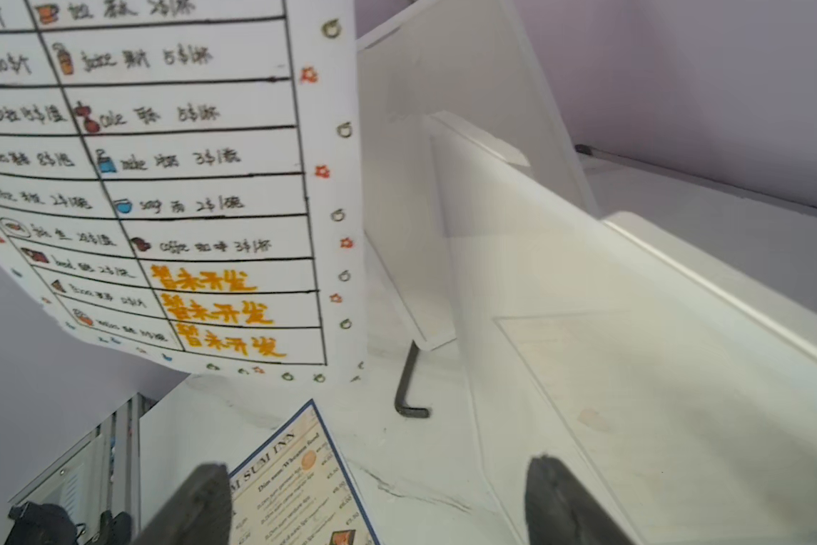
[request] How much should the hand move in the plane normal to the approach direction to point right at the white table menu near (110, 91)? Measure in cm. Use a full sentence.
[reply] To line the gripper up with the white table menu near (110, 91) in its own frame, it should move 9.1 cm to the left and 4.9 cm up.
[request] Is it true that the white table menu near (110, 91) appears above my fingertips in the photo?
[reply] Yes.
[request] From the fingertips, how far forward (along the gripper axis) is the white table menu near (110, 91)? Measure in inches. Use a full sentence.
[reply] Moving straight along its axis, the tool tip reaches the level of the white table menu near (110, 91) after 4.0 in.
